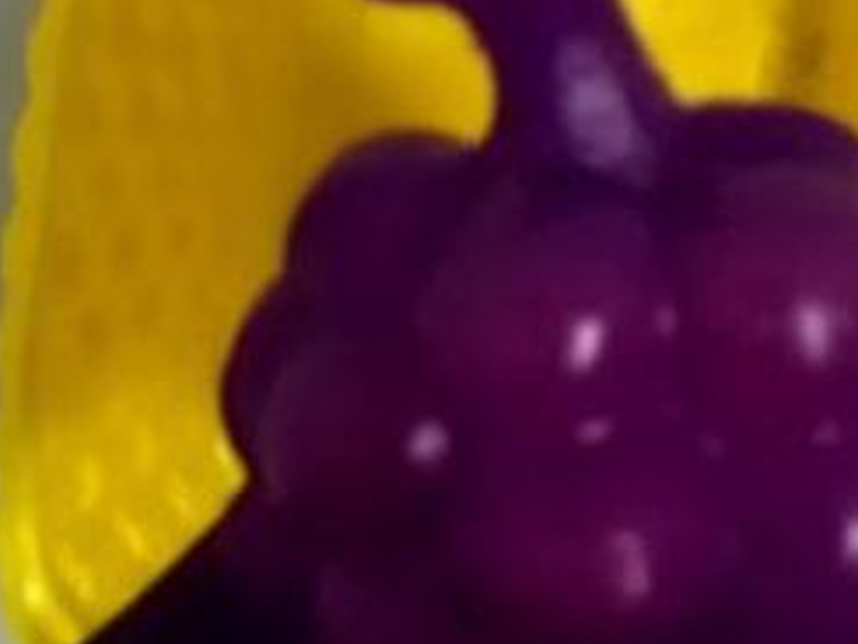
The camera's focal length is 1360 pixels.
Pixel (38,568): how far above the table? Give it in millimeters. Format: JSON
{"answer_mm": 112}

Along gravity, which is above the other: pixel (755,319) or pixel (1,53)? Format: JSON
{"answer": "pixel (755,319)"}

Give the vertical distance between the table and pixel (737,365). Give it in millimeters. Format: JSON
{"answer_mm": 247}

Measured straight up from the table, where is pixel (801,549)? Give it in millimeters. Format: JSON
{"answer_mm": 248}

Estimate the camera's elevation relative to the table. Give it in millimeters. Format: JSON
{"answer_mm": 338}

